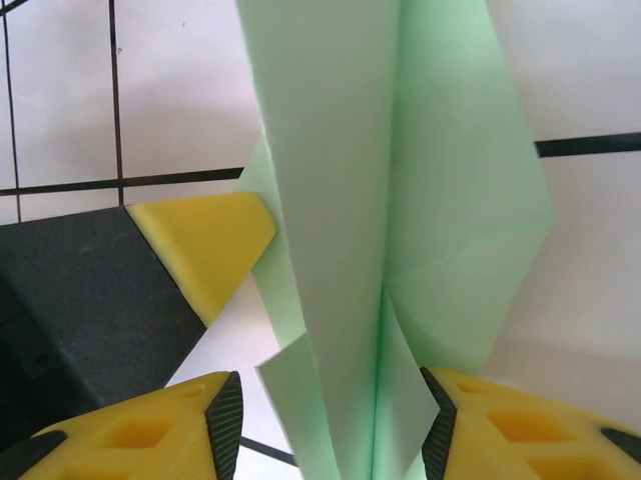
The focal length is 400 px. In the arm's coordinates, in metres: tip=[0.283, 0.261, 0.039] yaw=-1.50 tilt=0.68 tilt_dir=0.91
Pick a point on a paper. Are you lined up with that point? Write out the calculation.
Paper: at (395, 170)
Where the gripper would land, going straight down: (338, 383)
Error right in the picture ≈ 0.009 m
Error up in the picture ≈ 0.054 m
Picture right, in the arm's axes = (cos(yaw), sin(yaw)) = (cos(-1.50), sin(-1.50)) = (0.071, -0.997)
Picture up, in the arm's axes = (-sin(yaw), cos(yaw)) = (0.997, 0.071)
Move = error right · picture right + error up · picture up = 0.009 · (0.071, -0.997) + 0.054 · (0.997, 0.071) = (0.054, -0.005) m
New position = tip + move = (0.283, 0.261) + (0.054, -0.005) = (0.337, 0.256) m
Length of the move = √(0.054² + (-0.005)²) = 0.054 m
Lined up (within 0.02 m)? 0.054 ≥ 0.02, so no
